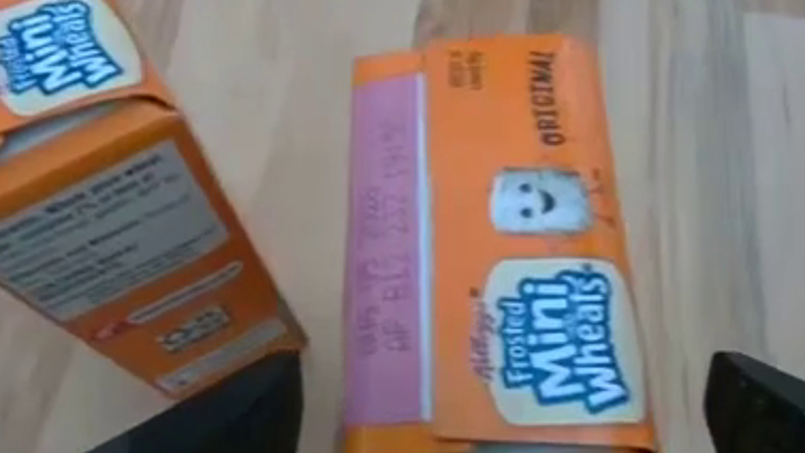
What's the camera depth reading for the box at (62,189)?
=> about 10.7cm
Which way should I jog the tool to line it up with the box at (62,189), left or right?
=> left
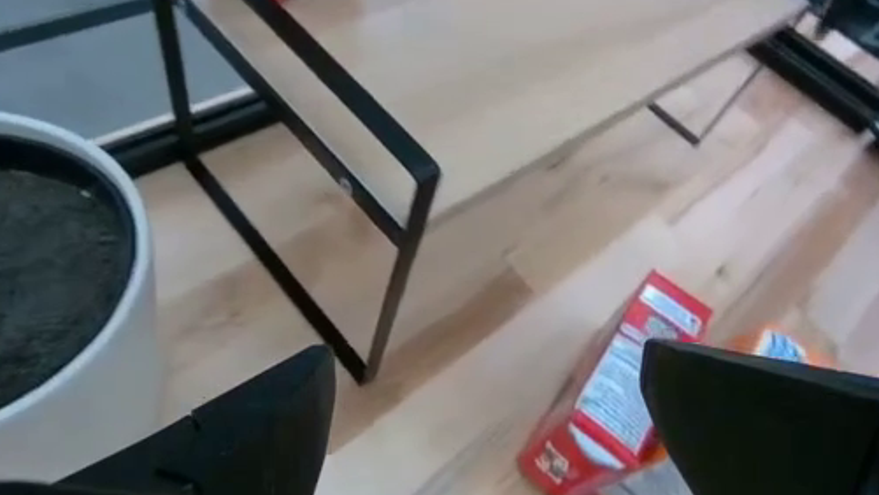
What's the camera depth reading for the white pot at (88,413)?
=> about 19.5cm
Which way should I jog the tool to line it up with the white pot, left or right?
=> left
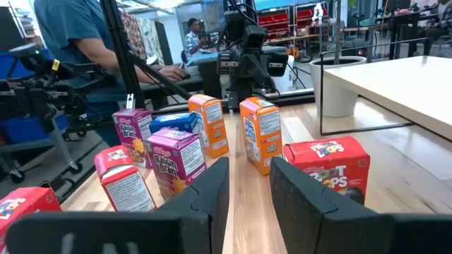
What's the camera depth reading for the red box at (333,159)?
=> about 20.6cm
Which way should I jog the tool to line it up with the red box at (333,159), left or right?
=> right
